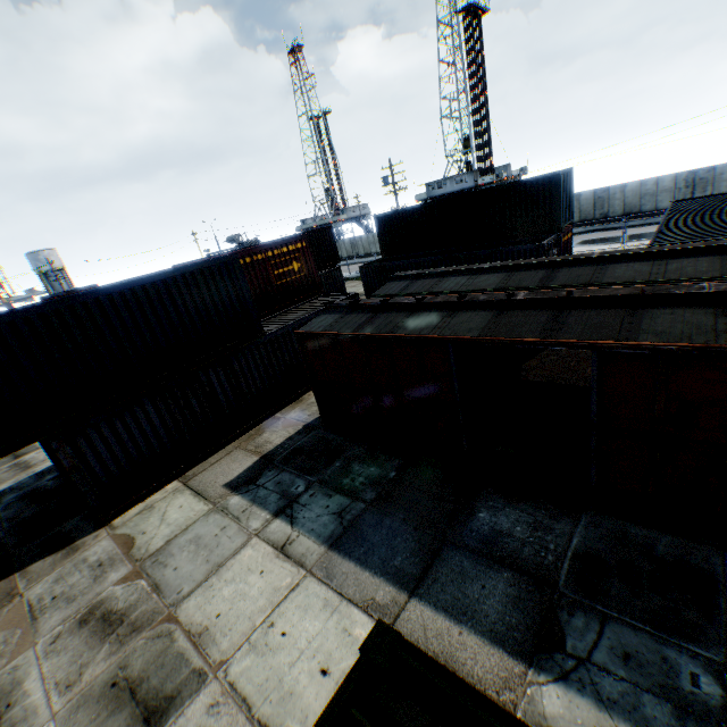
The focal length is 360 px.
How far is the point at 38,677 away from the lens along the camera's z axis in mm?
6570

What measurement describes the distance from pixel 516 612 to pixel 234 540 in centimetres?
613

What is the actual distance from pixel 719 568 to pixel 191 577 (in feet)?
31.6

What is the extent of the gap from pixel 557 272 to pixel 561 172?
12.2 m

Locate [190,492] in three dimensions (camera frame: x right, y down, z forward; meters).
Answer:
(-5.09, 3.79, 10.69)

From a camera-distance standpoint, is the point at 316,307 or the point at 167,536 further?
the point at 316,307

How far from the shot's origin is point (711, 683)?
4.52 meters

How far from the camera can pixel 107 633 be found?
707 cm

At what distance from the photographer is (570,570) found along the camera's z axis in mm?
6160

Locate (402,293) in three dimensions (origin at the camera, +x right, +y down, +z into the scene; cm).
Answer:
(132, -235, 1225)

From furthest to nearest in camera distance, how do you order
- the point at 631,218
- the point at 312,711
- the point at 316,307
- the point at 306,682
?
the point at 631,218, the point at 316,307, the point at 306,682, the point at 312,711

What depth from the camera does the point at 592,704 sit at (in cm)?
459

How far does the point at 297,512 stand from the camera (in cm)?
891

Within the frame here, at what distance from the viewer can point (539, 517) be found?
725cm

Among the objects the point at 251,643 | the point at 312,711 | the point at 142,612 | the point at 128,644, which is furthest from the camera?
the point at 142,612

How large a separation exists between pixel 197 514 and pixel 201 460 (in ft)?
8.72

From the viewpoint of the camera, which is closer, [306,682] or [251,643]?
[306,682]

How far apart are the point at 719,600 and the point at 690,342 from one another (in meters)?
3.79

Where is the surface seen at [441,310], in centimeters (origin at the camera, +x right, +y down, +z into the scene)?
(189, -128, 882)

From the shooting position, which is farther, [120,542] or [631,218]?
[631,218]

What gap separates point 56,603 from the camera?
8.02 meters

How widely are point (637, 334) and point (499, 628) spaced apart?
5.06m

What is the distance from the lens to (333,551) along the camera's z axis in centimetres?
762
